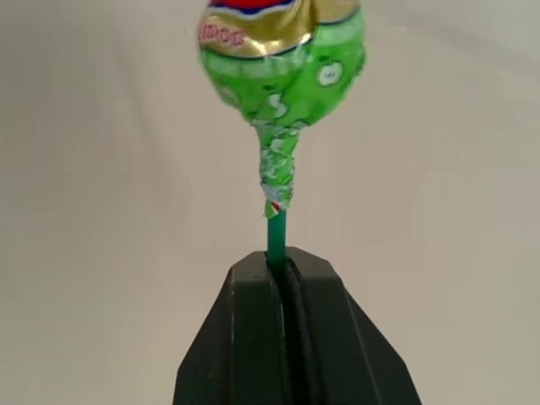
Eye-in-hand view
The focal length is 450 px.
What distance separates the surface at 270,0 from the camera in cm?
8 cm
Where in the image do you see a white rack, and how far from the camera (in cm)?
I can't see the white rack here.
Can the camera see the green-sticked lollipop right now? True or false?
true
Give the depth of the surface at 301,124 relative to the camera. In cm, please.
9 cm
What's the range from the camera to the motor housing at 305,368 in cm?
I don't see any motor housing in this image.
